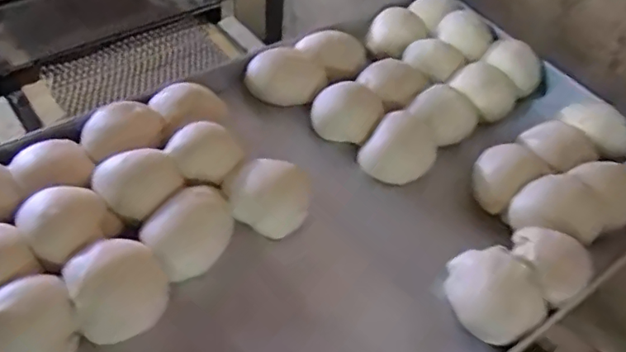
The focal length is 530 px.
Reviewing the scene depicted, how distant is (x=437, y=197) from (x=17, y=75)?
719mm

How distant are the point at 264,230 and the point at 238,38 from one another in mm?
617

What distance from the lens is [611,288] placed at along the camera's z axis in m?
0.712

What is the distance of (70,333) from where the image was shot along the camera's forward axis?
0.422m

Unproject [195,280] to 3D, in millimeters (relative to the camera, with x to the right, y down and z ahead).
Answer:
(-105, 93, 477)

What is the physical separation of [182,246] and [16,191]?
16.9cm

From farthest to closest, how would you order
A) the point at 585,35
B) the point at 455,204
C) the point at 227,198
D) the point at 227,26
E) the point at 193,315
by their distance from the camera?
the point at 227,26 > the point at 585,35 > the point at 455,204 > the point at 227,198 > the point at 193,315

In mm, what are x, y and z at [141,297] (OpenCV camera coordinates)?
(-147, 104, 458)

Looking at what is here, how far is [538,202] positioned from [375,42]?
306mm

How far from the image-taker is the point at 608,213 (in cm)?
53.1

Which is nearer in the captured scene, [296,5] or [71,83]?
[71,83]

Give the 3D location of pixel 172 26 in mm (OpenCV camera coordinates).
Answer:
(-268, -286, 1016)

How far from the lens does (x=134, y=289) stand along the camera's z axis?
45.8cm

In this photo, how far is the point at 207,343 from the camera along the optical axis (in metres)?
0.452

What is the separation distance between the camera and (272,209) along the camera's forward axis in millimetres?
522

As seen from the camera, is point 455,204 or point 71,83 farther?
point 71,83

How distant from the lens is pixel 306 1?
3.565 ft

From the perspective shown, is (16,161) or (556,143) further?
(556,143)

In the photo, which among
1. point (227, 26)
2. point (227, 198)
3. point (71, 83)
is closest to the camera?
point (227, 198)

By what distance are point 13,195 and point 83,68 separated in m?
0.483

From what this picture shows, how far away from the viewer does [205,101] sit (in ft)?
1.917

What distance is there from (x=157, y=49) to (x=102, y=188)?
0.536 metres

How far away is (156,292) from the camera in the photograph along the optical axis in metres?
0.465
